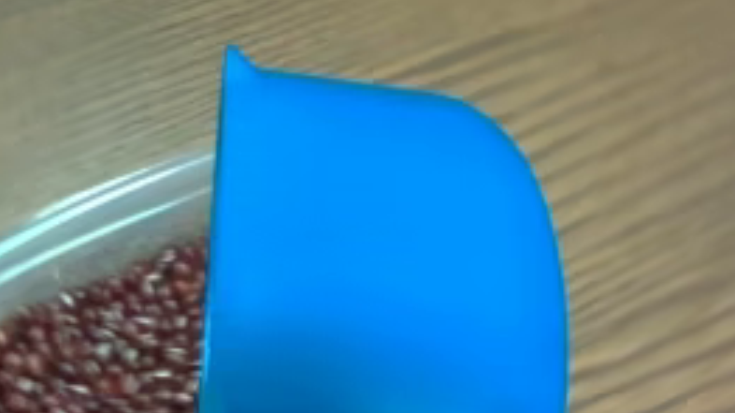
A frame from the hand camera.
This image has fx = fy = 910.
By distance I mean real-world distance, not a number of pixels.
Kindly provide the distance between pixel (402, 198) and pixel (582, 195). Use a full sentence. Measured point to point, pixel (402, 198) and pixel (582, 195) are 25.4 centimeters apart.
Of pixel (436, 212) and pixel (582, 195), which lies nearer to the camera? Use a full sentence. In the depth comparison of pixel (436, 212) and pixel (582, 195), the closer one is pixel (436, 212).
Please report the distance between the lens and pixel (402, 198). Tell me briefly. The z-distance from the camera to pixel (402, 198) is 11.5 centimeters.
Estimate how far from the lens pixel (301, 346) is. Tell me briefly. The picture puts pixel (301, 346) at a depth of 10.4 centimeters.
